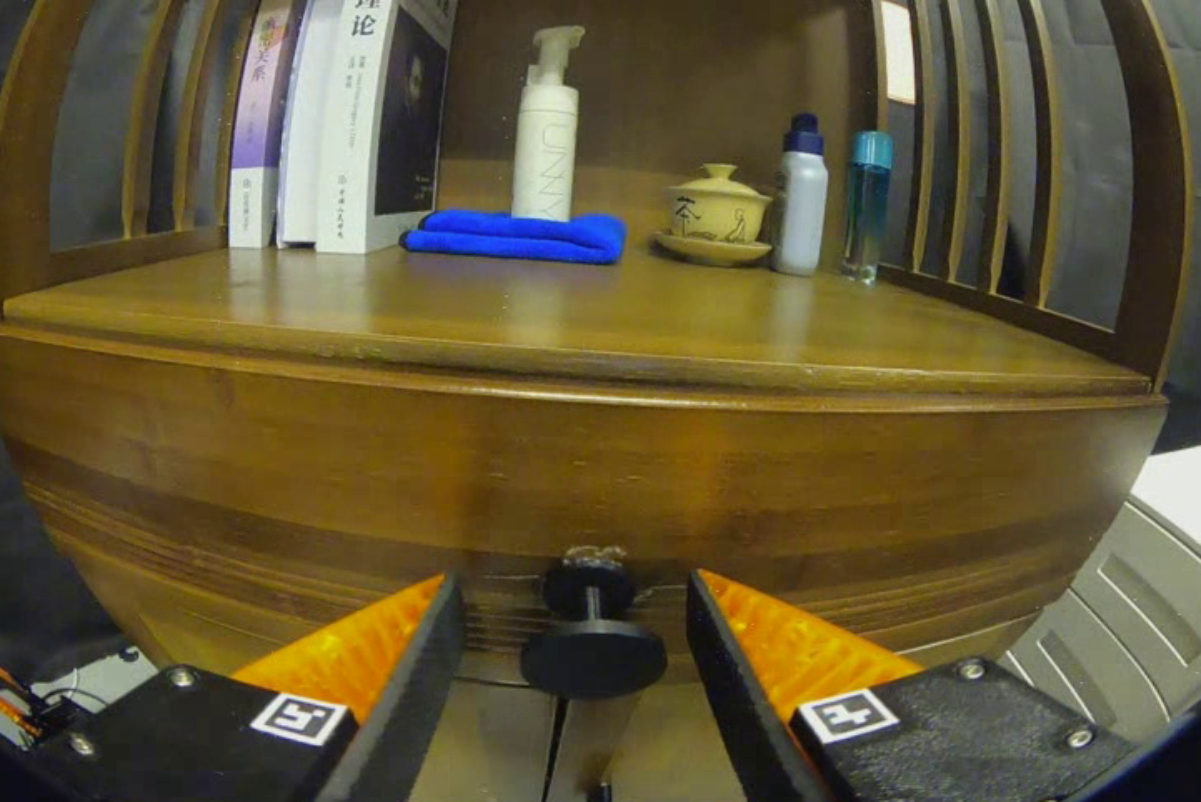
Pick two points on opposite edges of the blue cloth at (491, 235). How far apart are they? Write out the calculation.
Real span ≈ 13.7 cm
Opposite edges: (409, 232), (623, 240)
Span in the image = √((623 - 409)² + (240 - 232)²) = 214 px
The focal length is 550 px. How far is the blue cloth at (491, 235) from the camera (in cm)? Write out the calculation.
Distance = focal length · real span / span in the image = 550 · 13.7 / 214 = 35.2 cm
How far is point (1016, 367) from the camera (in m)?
0.15
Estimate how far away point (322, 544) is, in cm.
14.2
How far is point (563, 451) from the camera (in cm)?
13.2
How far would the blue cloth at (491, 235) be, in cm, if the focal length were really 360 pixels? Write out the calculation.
Distance = focal length · real span / span in the image = 360 · 13.7 / 214 = 23.0 cm
